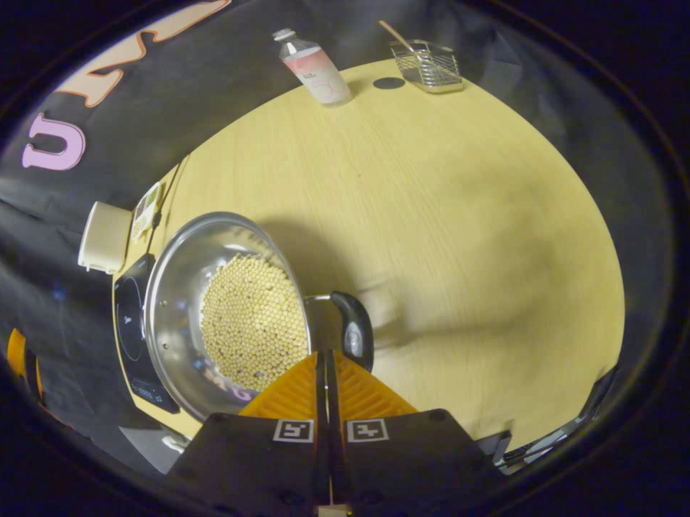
Estimate depth: the surface at (188,154). In inches, please. Return JSON.
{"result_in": 17.8}
Estimate depth: the surface at (323,161). In inches, please. Return JSON.
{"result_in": 11.1}
Estimate depth: the surface at (502,311). In inches, please. Return JSON.
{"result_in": 6.7}
